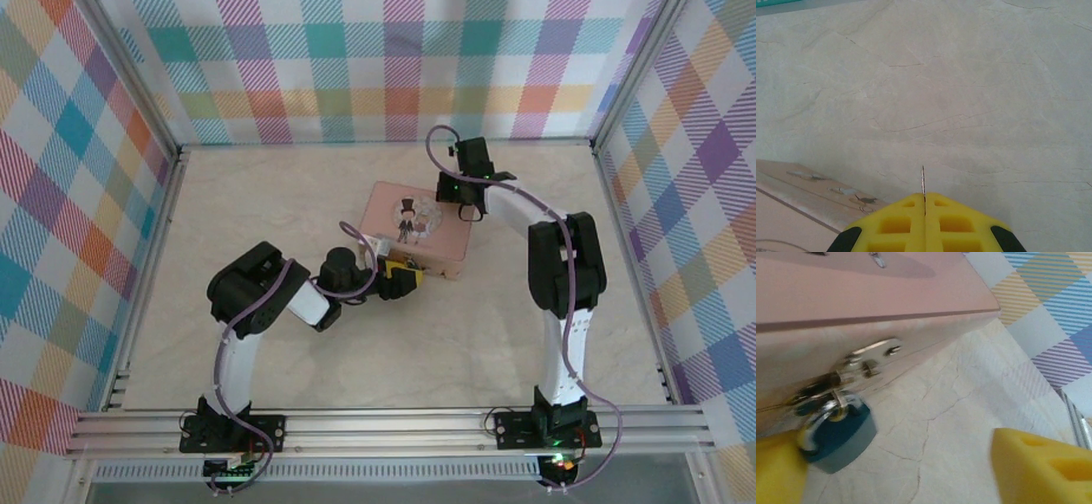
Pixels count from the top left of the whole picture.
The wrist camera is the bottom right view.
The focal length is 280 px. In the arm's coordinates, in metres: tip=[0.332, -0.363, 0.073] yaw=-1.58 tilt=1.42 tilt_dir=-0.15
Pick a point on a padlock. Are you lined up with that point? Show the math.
Padlock: pixel (840, 428)
Where the gripper would land, going straight down: (814, 494)
Offset right in the picture ≈ -0.020 m (measured in the arm's xy plane; from this camera angle, the point appears right of the landing spot)
Offset up in the picture ≈ 0.000 m
Picture right, in the arm's axes = (cos(yaw), sin(yaw)) = (cos(-1.58), sin(-1.58)) = (-0.009, -1.000)
Picture up, in the arm's axes = (-sin(yaw), cos(yaw)) = (1.000, -0.009)
Move = offset right · picture right + offset up · picture up = -0.020 · (-0.009, -1.000) + 0.000 · (1.000, -0.009) = (0.000, 0.020) m
Target = tip + move = (0.332, -0.363) + (0.000, 0.020) = (0.332, -0.343) m
Length of the move = √(0.000² + 0.020²) = 0.02000 m
Lined up (within 0.02 m)? 0.02000 ≥ 0.02, so no
